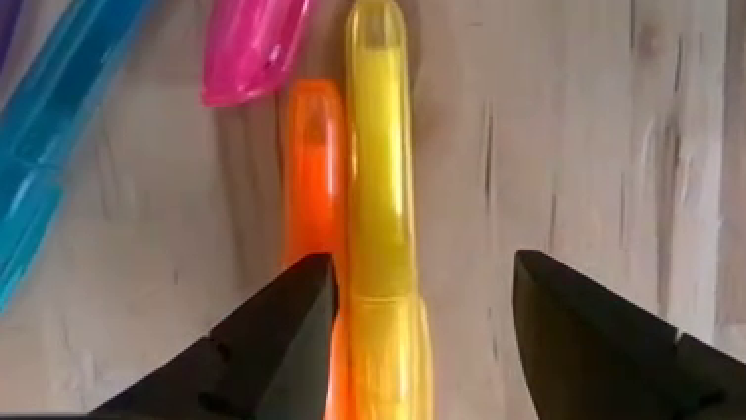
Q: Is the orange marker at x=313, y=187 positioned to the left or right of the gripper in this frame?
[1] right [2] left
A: 2
